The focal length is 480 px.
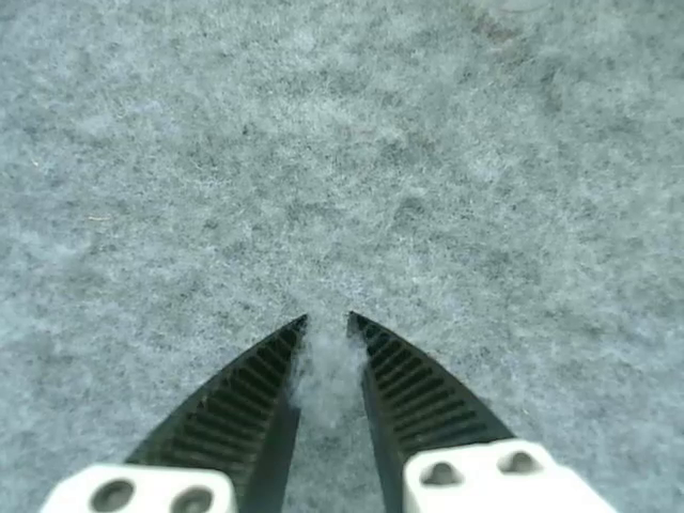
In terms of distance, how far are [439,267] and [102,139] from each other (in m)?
0.104

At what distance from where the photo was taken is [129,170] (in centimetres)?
13.9

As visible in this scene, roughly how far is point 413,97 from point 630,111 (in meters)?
0.061

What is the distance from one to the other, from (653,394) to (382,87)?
11.3 centimetres

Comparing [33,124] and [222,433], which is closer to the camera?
[222,433]

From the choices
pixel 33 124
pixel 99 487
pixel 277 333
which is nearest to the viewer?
pixel 99 487

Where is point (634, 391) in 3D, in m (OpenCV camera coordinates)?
(0.079, 0.037, 0.131)

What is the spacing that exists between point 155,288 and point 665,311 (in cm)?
14.1

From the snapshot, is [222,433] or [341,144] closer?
[222,433]

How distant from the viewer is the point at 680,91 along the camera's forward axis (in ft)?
0.448

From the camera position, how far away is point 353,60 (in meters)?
0.140

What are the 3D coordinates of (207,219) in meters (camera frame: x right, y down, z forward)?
(-0.038, -0.010, 0.138)

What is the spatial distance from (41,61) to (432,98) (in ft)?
0.379

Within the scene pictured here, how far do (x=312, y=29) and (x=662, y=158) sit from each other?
0.347 ft

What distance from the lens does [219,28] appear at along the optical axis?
0.142 metres

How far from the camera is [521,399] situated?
0.431 feet

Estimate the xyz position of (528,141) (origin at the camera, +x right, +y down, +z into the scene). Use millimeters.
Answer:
(53, -32, 137)

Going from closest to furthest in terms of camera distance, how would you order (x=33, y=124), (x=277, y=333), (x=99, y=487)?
(x=99, y=487) < (x=277, y=333) < (x=33, y=124)

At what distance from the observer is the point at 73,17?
0.143 meters

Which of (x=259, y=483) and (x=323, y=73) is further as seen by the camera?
(x=323, y=73)

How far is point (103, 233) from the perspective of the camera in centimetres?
13.8

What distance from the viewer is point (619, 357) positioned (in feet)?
0.432

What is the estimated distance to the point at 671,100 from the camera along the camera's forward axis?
0.448 ft
